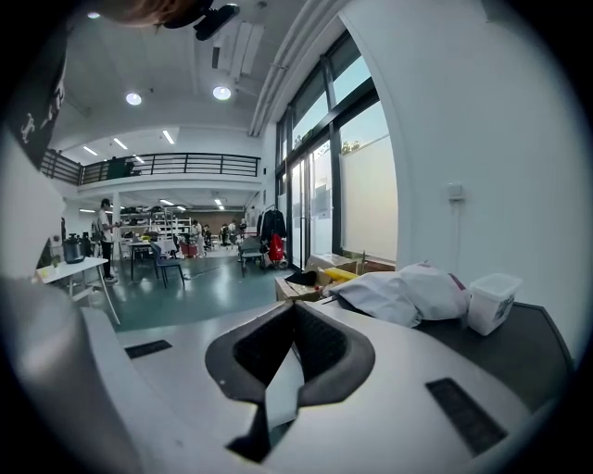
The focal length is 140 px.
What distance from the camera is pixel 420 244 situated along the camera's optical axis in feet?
2.237

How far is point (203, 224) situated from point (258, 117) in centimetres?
487.6

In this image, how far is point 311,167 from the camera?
2332 millimetres

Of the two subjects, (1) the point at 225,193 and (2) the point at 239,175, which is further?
(1) the point at 225,193

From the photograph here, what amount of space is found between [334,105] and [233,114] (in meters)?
4.455

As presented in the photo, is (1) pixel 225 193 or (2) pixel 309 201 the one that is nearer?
(2) pixel 309 201

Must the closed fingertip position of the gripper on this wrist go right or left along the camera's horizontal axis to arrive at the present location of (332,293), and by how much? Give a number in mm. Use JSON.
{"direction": "right", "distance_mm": 120}

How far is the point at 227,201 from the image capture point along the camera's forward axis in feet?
18.375

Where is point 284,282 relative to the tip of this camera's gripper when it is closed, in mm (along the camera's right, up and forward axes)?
(-89, -439, 1205)

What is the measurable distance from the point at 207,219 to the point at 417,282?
686.8 cm

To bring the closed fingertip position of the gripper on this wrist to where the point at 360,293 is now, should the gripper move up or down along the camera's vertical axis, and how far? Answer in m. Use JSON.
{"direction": "down", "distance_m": 0.089}

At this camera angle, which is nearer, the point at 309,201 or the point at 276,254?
the point at 309,201

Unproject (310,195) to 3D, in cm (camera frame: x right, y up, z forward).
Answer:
(27.9, 63.5, 236.5)

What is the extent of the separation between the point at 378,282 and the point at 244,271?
3.055 meters

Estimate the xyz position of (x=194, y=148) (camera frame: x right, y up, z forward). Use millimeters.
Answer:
(-3466, 2892, 3767)

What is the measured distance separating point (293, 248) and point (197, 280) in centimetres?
207.0

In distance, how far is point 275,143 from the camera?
13.008 ft

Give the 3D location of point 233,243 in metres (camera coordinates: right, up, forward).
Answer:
(-2.470, -0.465, 5.313)

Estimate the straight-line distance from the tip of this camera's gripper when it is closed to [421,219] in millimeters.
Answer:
965

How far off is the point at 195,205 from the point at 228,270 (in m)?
4.215

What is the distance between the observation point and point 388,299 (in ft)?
0.759

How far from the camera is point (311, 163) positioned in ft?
7.663

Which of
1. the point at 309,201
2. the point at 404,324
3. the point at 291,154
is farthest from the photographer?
the point at 291,154

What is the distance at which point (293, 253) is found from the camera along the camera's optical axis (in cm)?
310.4

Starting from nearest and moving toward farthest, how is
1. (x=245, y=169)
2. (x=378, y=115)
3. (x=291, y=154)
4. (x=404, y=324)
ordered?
1. (x=404, y=324)
2. (x=378, y=115)
3. (x=291, y=154)
4. (x=245, y=169)

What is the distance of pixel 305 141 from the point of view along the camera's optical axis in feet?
7.443

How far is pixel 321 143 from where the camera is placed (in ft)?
6.710
